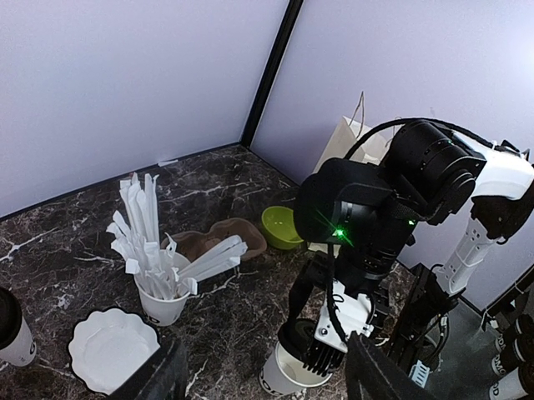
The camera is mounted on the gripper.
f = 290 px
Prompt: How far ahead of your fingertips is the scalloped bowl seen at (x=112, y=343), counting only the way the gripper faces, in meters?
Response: ~0.172m.

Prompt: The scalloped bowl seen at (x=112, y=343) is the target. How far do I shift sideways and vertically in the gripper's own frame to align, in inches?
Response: Left by 8.8in; down by 9.9in.

